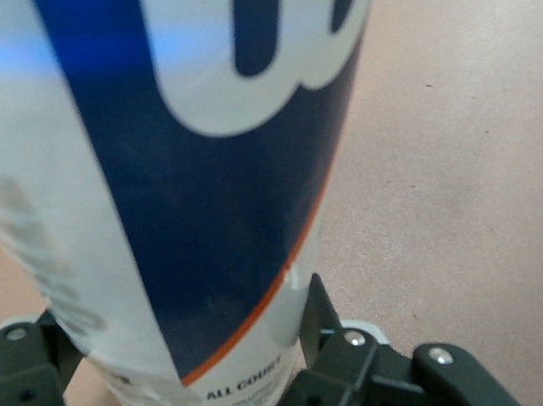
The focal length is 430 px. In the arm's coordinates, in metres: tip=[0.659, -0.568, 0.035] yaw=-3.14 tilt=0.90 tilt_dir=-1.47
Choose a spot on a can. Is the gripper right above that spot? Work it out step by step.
Can: at (178, 117)
Going straight down, the gripper lands at: (212, 342)
Gap right in the picture ≈ 0.021 m, ignoring height (the point only appears left of the landing spot because of the viewpoint)
Gap up in the picture ≈ -0.036 m, ignoring height (the point only appears above the landing spot because of the viewpoint)
Picture right, in the arm's axes = (cos(yaw), sin(yaw)) = (cos(-3.14), sin(-3.14)) = (-1.000, -0.002)
Picture up, in the arm's axes = (-sin(yaw), cos(yaw)) = (0.002, -1.000)
Move = gap right · picture right + gap up · picture up = 0.021 · (-1.000, -0.002) + (-0.036) · (0.002, -1.000) = (-0.021, 0.036) m
Goal = tip + move = (0.659, -0.568) + (-0.021, 0.036) = (0.638, -0.532) m
Distance to move = √((-0.021)² + 0.036²) = 0.042 m
Lined up (within 0.02 m)? 0.042 ≥ 0.02, so no
